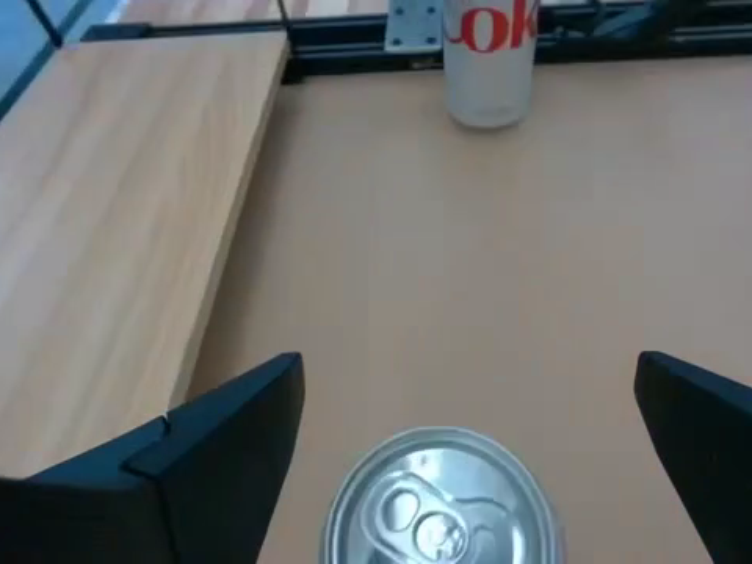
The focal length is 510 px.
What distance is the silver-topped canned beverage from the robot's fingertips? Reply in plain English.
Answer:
Measured at the fingertips, my distance to the silver-topped canned beverage is 4.5 cm.
